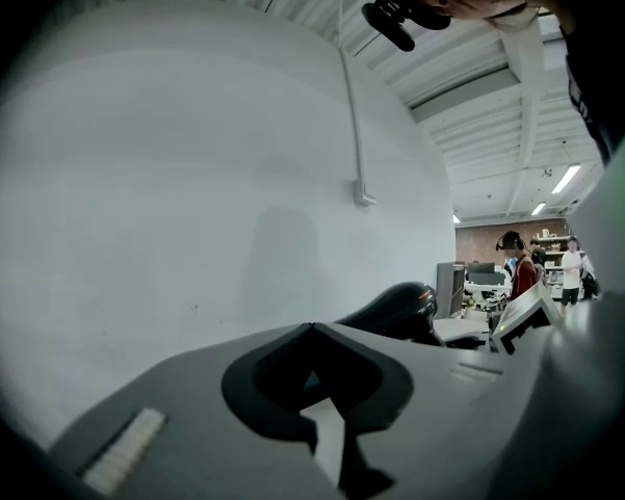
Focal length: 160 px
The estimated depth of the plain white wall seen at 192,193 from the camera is 28.7 centimeters.
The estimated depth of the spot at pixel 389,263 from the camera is 66.6 centimeters.
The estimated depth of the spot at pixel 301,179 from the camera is 43.5 centimeters.
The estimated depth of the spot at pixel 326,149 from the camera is 48.8 centimeters.
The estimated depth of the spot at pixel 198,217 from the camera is 29.5 centimeters.
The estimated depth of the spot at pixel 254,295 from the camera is 35.9 centimeters.
